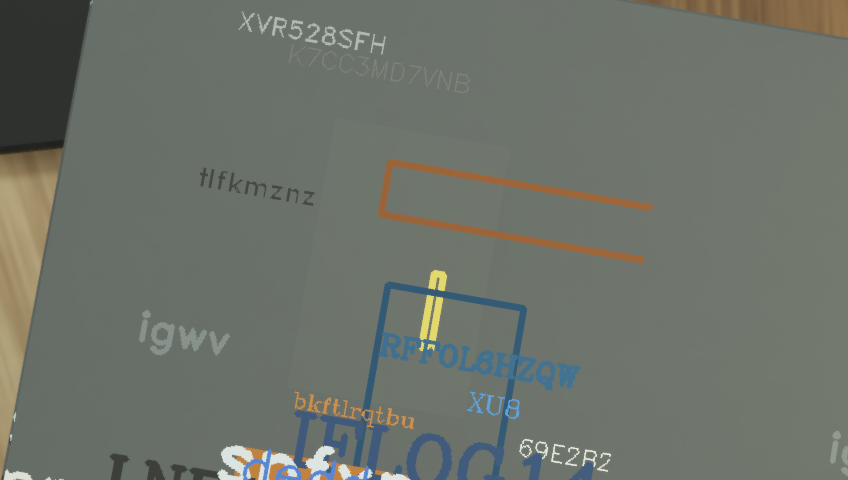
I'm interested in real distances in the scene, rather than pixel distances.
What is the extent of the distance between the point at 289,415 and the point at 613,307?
0.246 feet

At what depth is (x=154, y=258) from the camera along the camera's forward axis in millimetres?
271

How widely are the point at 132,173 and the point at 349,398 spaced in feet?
0.226

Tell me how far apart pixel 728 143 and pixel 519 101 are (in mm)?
47

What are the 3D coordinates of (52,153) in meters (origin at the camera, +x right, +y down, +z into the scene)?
(-0.111, -0.026, 0.367)

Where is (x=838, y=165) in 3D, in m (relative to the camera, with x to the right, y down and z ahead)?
(0.092, -0.016, 0.272)

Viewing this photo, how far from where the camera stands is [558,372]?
0.885ft

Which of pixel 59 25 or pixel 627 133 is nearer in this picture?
pixel 627 133

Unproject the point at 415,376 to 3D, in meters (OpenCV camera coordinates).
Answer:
(-0.002, 0.030, 0.270)

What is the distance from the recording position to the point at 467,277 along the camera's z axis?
27.1 centimetres

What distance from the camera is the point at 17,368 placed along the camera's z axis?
0.365 metres

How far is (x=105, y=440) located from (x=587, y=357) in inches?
4.22

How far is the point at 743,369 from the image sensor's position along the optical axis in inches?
10.63

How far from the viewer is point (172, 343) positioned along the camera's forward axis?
27.0 centimetres

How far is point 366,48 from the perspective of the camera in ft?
0.894

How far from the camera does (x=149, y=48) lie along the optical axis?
27.3cm

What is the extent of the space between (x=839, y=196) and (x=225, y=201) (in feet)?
0.445

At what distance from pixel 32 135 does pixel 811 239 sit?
0.220 meters

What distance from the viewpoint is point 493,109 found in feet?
0.893

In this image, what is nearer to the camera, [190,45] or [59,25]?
[190,45]

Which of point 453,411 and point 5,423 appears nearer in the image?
point 453,411
